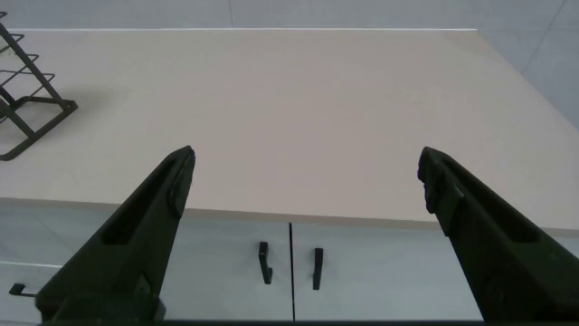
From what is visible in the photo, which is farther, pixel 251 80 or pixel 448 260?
pixel 251 80

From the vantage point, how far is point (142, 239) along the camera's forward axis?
78mm

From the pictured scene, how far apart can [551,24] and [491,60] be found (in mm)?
345

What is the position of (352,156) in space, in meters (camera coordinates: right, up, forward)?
(0.092, 0.011, 0.430)

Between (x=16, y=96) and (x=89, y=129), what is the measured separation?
205 millimetres

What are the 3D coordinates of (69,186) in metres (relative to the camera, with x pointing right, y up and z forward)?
(-0.300, -0.032, 0.404)

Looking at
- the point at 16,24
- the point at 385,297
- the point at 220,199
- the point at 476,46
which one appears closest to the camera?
the point at 220,199

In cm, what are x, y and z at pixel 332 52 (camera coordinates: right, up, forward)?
(9.3, 23.6, 62.7)

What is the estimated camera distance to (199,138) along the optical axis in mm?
460

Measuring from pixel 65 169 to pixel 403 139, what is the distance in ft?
1.630

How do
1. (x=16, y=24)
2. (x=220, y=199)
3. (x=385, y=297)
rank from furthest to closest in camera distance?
(x=16, y=24) → (x=385, y=297) → (x=220, y=199)

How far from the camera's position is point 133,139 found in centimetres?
46.1

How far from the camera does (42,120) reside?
0.499m

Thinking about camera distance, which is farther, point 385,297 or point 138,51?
point 138,51

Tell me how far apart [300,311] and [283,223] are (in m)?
0.308

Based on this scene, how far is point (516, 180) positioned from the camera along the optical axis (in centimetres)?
39.1

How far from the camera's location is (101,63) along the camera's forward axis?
625mm

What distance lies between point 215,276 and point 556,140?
23.47 inches

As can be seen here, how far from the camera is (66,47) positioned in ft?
2.246

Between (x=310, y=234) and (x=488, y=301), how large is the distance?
1.085 feet

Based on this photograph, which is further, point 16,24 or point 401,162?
point 16,24

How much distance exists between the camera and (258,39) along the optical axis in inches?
26.40

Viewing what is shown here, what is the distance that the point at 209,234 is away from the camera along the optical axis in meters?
0.436
